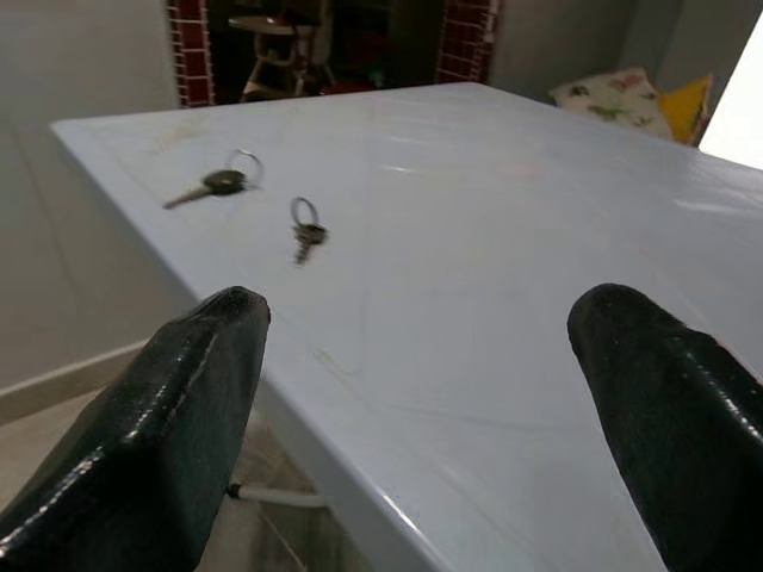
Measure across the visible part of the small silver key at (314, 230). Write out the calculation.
Real span ~ 2.3 cm
Endpoints: (295, 232), (326, 229)
Span in the image = sqrt((326 - 295)**2 + (232 - 229)**2) = 31 px
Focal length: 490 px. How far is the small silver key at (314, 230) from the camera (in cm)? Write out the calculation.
Depth = focal length * real span / span in the image = 490 * 2.3 / 31 = 36.4 cm
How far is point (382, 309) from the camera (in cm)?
29.2
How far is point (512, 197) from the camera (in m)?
0.47
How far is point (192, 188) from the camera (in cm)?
42.0
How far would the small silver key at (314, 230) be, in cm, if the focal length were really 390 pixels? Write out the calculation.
Depth = focal length * real span / span in the image = 390 * 2.3 / 31 = 28.9 cm
